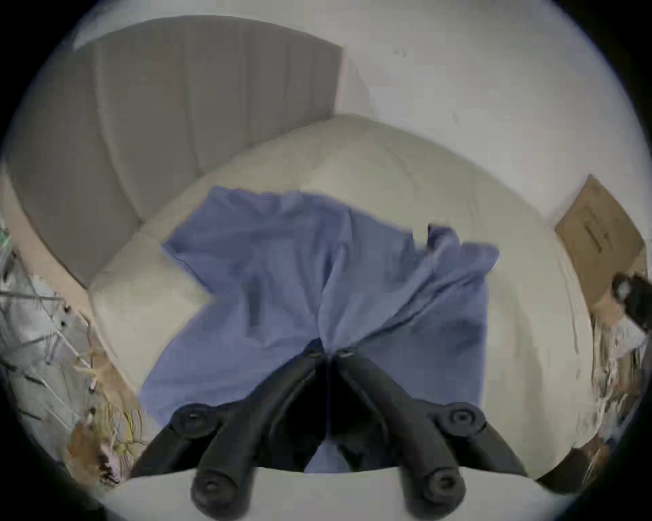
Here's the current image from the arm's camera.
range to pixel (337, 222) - 259 mm
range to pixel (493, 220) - 402 mm
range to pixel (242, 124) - 349 mm
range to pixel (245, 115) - 338 mm
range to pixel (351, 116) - 809 mm
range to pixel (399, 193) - 357 mm
